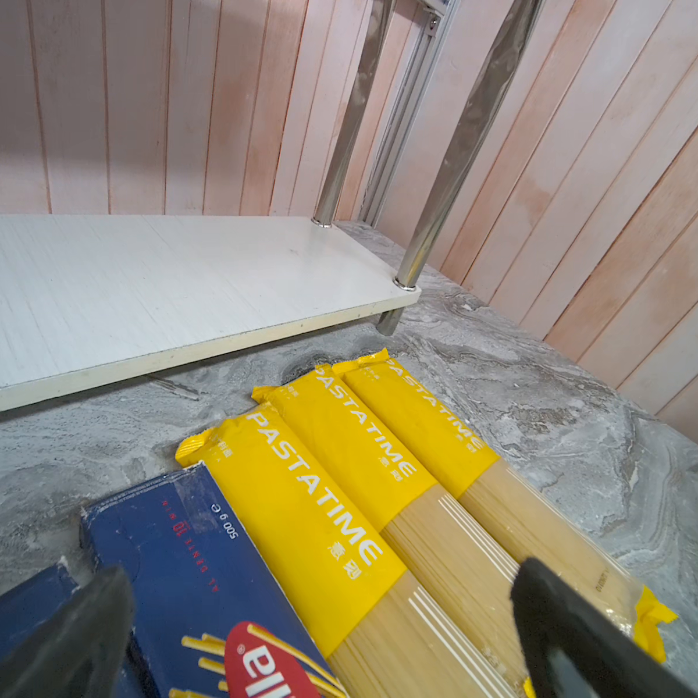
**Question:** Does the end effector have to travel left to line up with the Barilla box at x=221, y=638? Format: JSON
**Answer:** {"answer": true}

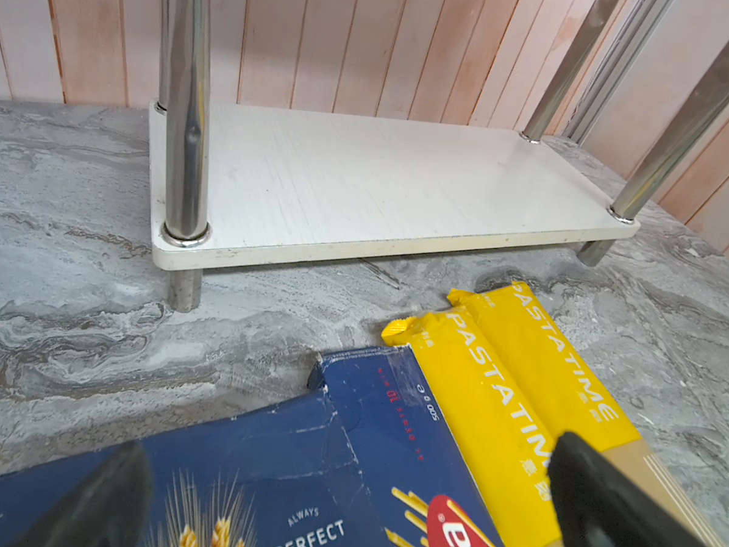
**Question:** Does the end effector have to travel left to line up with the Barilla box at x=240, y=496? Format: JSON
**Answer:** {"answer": true}

